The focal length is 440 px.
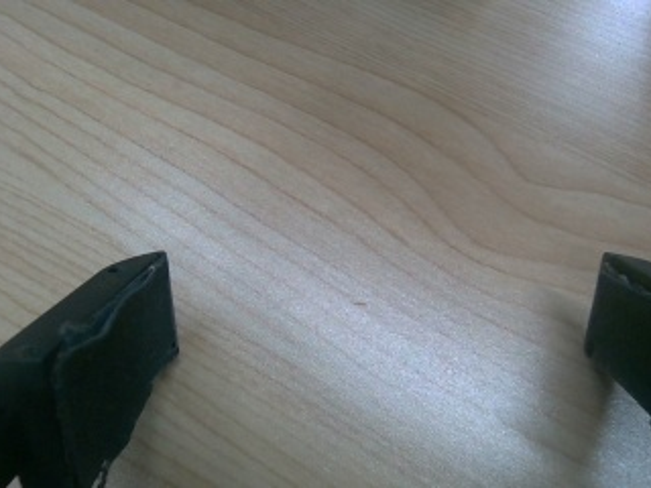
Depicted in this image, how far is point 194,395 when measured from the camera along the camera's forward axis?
9.4 cm

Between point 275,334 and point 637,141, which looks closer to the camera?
point 275,334

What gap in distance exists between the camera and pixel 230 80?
0.437 feet

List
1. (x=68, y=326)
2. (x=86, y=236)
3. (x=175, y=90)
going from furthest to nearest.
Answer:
(x=175, y=90) → (x=86, y=236) → (x=68, y=326)

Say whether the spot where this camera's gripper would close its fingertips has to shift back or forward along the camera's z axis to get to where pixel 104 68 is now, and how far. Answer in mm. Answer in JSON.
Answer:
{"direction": "forward", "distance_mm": 23}

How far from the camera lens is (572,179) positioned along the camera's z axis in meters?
0.117

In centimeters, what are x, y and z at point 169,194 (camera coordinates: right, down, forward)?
(-4.0, -1.3, 11.6)

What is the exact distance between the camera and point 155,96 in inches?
5.13

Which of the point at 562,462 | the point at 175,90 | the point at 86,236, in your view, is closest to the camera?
the point at 562,462

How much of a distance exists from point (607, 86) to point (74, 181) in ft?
0.512

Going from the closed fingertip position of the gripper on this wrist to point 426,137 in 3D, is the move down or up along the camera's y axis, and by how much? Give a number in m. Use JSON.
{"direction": "up", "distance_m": 0.039}

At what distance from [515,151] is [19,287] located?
13.1cm

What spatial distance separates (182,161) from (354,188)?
47 mm

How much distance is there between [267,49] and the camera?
13.9 cm

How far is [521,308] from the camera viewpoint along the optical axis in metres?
0.102

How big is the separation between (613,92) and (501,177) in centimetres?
5.1

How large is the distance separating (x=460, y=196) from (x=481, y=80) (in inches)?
1.69

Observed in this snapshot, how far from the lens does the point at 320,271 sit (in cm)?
10.6

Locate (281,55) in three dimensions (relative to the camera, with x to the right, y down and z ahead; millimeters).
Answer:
(-13, -59, 138)

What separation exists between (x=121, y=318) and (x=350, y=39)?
112 millimetres

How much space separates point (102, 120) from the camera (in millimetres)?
126

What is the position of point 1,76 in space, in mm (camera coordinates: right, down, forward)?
(-96, -50, 134)

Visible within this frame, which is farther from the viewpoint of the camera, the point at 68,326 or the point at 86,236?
the point at 86,236

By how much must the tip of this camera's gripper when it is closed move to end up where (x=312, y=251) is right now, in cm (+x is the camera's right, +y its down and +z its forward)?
(-1.6, -0.7, -0.3)

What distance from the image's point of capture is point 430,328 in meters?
0.100

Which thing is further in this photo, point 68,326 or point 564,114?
point 564,114

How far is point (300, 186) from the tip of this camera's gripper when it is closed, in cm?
3.1
